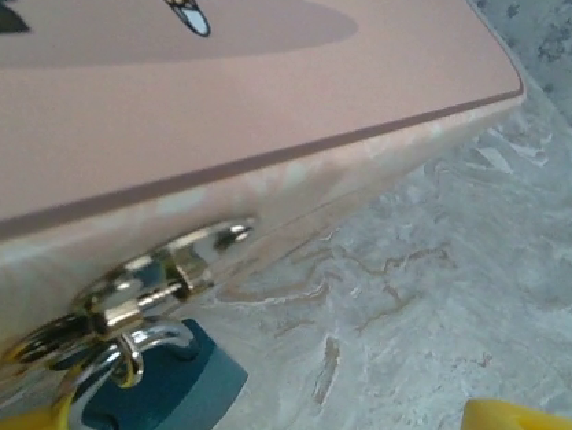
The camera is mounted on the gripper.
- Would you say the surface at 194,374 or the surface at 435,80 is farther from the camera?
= surface at 435,80
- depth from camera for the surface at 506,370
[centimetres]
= 22.8
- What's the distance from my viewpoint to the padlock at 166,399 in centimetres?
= 7.8
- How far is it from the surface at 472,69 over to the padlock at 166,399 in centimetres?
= 9.2
